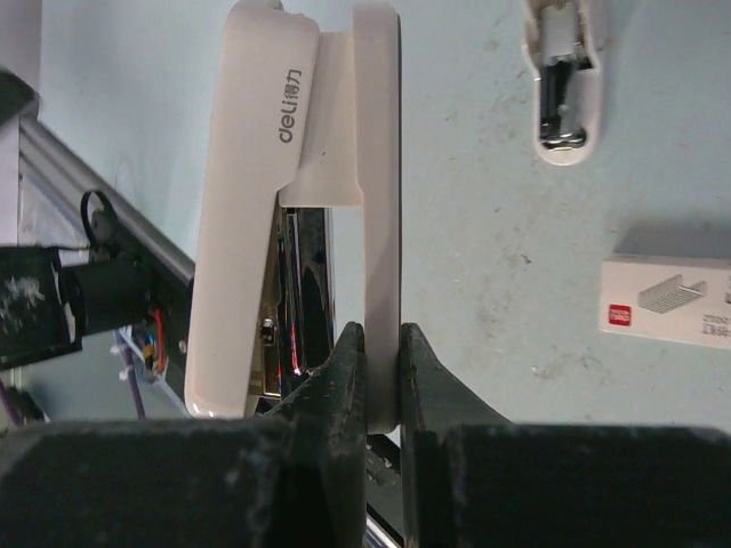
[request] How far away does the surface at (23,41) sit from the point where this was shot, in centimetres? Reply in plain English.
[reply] Along the camera's viewing axis, the surface at (23,41) is 56.3 centimetres out.
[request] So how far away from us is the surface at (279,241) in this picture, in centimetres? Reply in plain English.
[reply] The surface at (279,241) is at a depth of 12.1 centimetres.
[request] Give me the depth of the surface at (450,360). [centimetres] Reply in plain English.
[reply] The camera sees the surface at (450,360) at a depth of 26.8 centimetres.
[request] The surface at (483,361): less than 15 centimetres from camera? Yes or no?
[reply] no
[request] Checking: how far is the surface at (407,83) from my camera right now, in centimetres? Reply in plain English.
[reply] The camera sees the surface at (407,83) at a depth of 25.8 centimetres.
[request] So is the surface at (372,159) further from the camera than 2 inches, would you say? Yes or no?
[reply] yes
